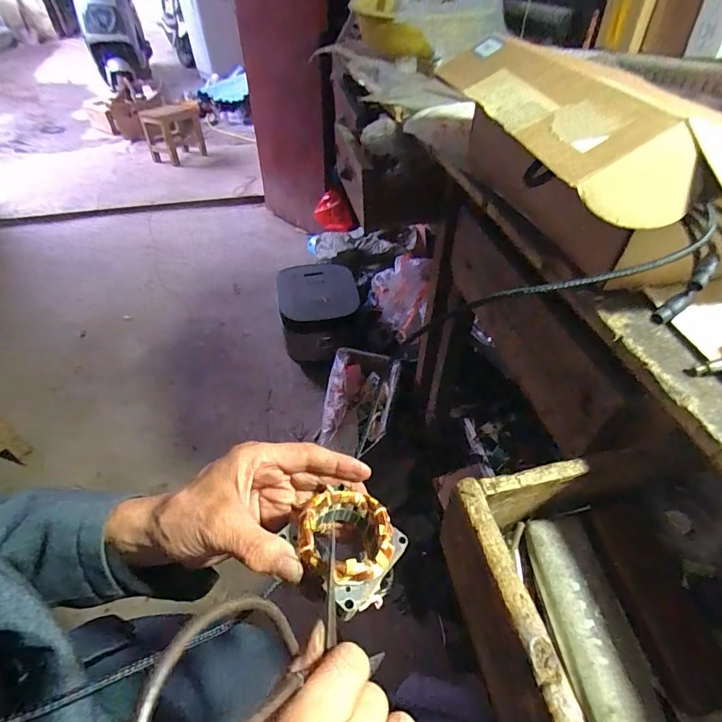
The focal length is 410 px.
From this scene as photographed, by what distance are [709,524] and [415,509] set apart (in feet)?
2.56

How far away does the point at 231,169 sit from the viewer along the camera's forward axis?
2306 mm

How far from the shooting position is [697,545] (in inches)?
13.46

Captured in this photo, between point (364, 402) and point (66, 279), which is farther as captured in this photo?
point (66, 279)

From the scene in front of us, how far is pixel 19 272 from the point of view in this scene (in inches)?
63.75

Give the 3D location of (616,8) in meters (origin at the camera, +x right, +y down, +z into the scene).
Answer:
(0.530, -0.731, 0.820)

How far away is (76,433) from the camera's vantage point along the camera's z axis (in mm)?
1293

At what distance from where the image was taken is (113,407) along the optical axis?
133.5 cm

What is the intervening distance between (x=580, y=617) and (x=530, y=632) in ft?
0.30

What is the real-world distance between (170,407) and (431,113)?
1106 millimetres

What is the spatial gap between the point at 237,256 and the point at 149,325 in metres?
0.51

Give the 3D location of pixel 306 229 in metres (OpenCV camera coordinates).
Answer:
(-0.259, -0.641, 2.010)

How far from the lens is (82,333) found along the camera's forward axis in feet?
4.80

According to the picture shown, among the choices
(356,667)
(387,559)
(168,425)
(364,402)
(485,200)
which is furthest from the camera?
(168,425)

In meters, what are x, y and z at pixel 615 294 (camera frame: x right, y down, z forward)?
(0.237, -0.062, 0.370)

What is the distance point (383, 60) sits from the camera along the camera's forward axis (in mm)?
998

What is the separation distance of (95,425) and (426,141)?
49.02 inches

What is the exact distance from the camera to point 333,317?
1.27 metres

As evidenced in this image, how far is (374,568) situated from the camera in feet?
0.84

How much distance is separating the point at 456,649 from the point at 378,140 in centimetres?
102.9

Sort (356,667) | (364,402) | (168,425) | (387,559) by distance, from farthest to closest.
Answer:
(168,425) > (364,402) > (387,559) > (356,667)

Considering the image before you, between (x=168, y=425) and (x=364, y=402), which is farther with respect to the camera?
(x=168, y=425)
